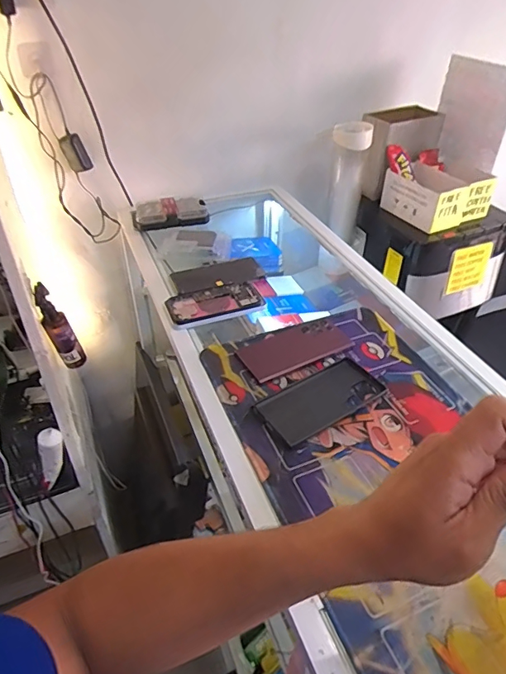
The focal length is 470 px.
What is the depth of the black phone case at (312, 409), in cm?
61.9
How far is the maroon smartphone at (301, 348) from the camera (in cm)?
68.9
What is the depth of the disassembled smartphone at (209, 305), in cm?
77.9
